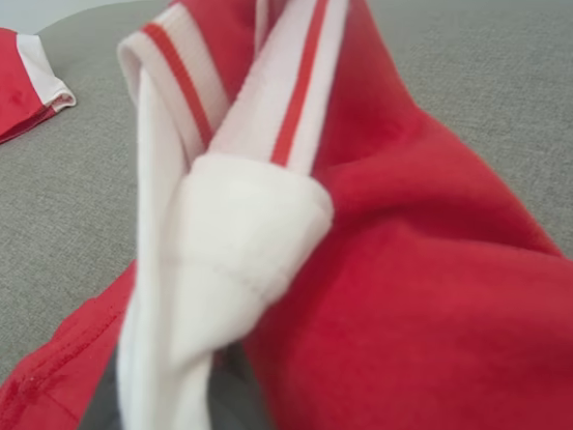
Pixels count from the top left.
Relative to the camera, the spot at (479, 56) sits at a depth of 27.8 cm.
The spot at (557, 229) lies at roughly 18.8 cm from the camera.
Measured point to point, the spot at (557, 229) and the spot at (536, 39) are 13.2 cm apart.
